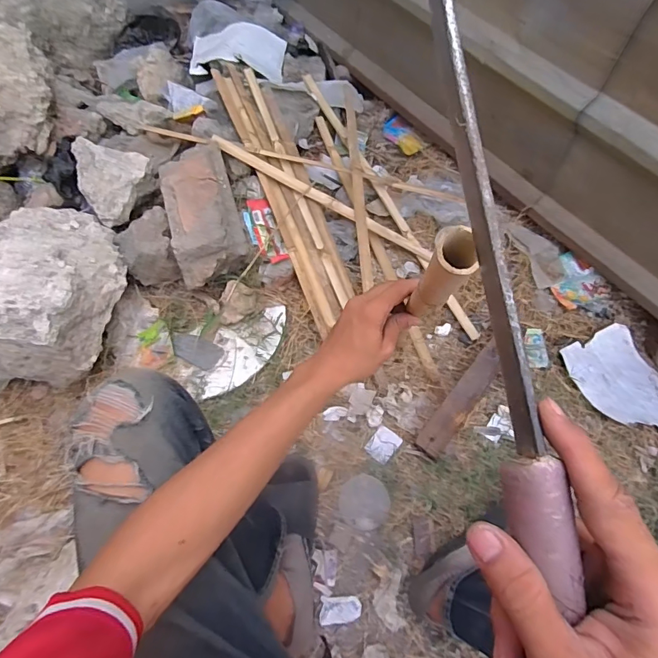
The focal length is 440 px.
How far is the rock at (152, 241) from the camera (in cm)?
96.8
